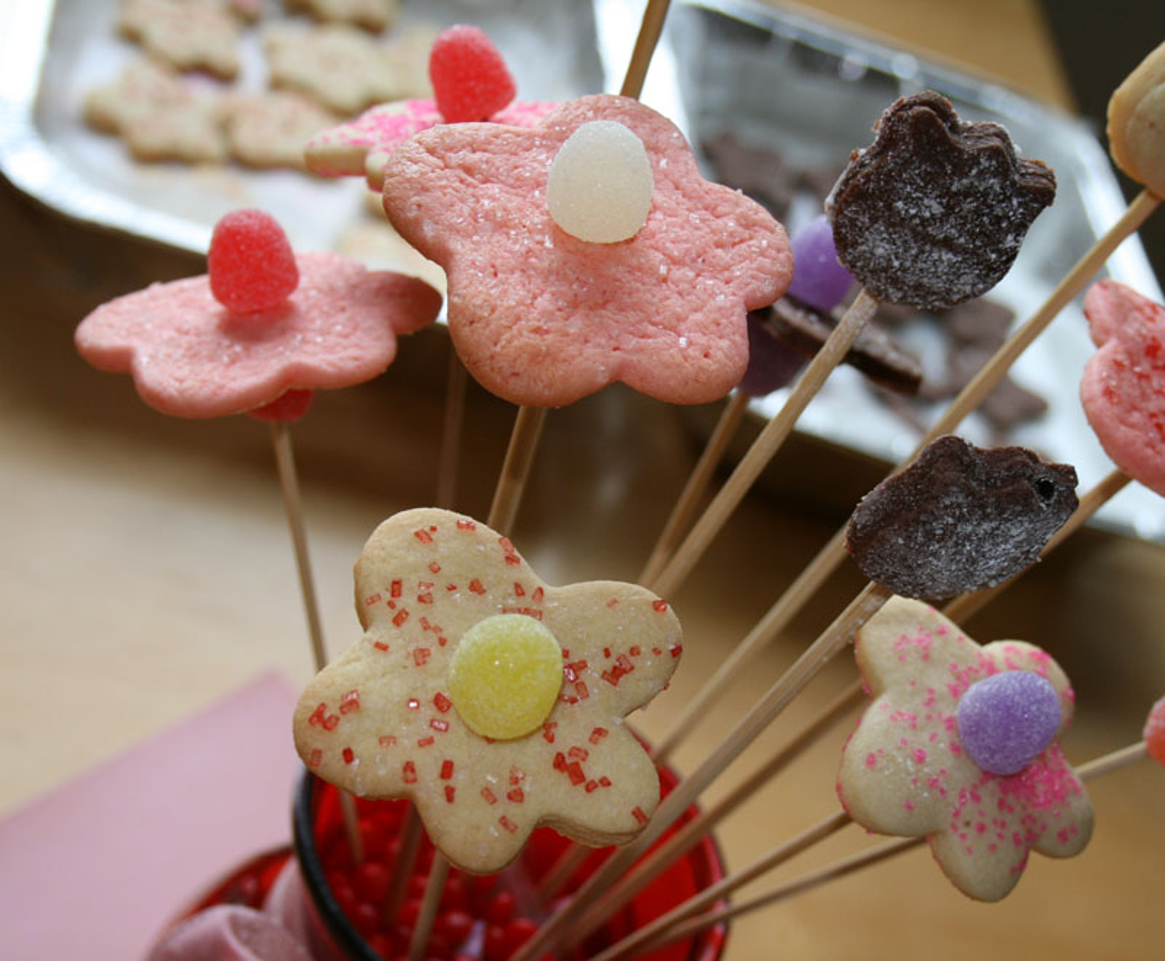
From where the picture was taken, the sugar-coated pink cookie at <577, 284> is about 0.316 m away.
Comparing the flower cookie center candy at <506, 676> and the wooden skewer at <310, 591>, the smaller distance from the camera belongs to the flower cookie center candy.
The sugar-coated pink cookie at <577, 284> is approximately 0.067 m in width.
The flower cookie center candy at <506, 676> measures 0.019 m across.
